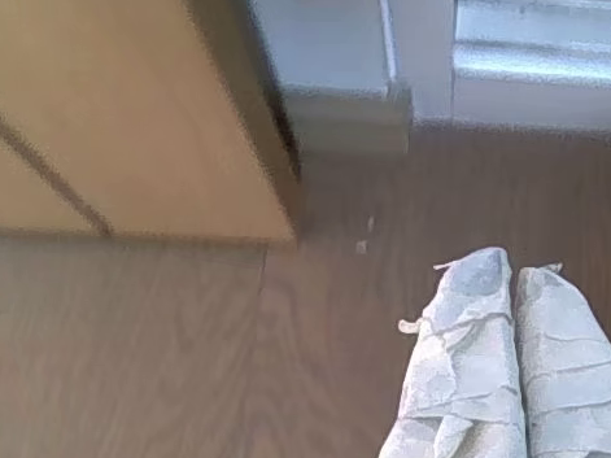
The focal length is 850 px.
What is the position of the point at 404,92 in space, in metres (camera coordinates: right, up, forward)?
(0.084, 0.111, 0.707)

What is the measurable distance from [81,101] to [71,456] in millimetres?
315

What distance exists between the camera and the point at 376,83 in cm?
69.6

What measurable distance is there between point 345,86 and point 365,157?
82mm

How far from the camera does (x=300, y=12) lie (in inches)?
24.11

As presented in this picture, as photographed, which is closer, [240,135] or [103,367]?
[240,135]

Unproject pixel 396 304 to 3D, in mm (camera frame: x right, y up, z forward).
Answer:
(78, -64, 707)

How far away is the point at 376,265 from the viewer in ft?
2.37

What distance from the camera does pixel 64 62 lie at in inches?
18.94

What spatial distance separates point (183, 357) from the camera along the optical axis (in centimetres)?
71.4

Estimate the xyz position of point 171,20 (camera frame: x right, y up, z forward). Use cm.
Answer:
(-6.1, 9.8, 42.8)

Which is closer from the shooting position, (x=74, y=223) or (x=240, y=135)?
(x=240, y=135)

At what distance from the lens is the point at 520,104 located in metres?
0.73

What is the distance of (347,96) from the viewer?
708 millimetres

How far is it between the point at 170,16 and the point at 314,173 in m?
0.35

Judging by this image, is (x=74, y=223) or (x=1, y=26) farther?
(x=74, y=223)

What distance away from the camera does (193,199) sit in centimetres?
65.0

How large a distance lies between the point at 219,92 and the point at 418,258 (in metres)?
0.29

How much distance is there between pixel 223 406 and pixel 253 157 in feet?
0.76

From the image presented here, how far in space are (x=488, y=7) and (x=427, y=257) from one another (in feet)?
0.71

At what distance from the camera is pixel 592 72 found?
0.69m
